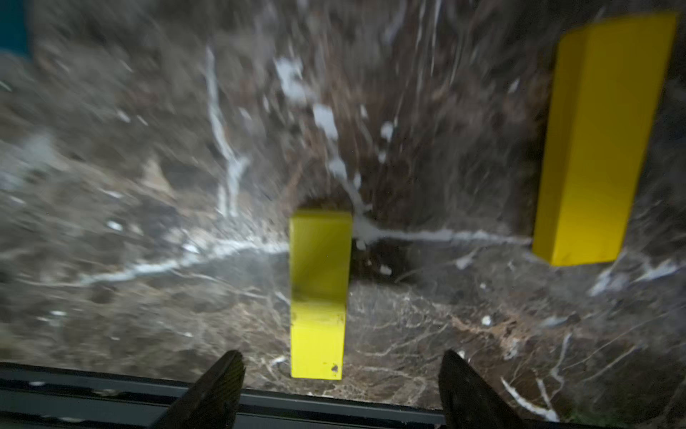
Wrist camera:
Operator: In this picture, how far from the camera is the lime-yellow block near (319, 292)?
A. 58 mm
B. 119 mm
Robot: B. 119 mm
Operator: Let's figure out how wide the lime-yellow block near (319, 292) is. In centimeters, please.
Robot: 2.8 cm
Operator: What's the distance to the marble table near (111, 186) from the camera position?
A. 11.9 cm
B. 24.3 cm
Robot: A. 11.9 cm
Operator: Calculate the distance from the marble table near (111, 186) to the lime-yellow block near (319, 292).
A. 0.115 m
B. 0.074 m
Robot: A. 0.115 m
